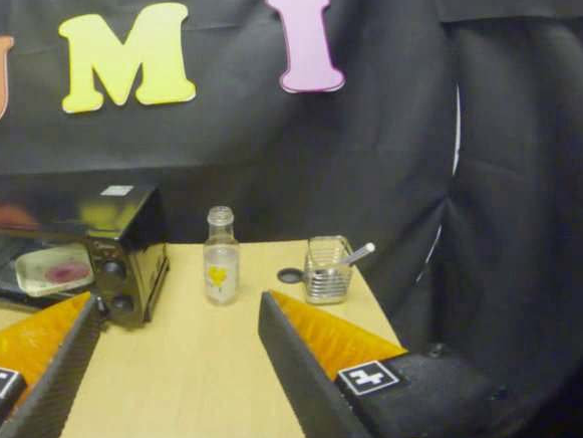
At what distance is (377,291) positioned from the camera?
963 millimetres

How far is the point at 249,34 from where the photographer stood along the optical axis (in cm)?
63.2

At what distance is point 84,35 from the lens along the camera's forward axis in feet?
1.787

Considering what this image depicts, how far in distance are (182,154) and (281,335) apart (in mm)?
683

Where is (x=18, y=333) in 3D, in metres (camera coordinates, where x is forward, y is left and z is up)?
(0.082, 0.094, -0.055)

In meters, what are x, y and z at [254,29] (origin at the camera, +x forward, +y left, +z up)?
(0.629, 0.050, 0.491)

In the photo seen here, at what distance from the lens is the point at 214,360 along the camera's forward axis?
40.9 centimetres

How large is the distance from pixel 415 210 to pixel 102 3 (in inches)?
40.81

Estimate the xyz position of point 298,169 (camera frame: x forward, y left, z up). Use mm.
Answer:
(771, -19, 133)

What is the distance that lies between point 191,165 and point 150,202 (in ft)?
0.835

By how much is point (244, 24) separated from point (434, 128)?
22.46 inches

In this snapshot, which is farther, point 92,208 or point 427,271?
point 427,271

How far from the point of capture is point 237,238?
0.820 meters

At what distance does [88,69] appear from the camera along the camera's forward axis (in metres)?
0.584

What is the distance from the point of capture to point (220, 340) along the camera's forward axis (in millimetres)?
449

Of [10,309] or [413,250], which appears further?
[413,250]

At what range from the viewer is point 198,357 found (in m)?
0.411

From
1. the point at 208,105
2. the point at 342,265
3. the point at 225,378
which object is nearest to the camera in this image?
the point at 225,378

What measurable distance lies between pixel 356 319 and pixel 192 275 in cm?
32.6

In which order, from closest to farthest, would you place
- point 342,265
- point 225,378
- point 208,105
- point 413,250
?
1. point 225,378
2. point 342,265
3. point 208,105
4. point 413,250

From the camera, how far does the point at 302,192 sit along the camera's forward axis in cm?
79.5

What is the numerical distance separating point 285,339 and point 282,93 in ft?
2.259
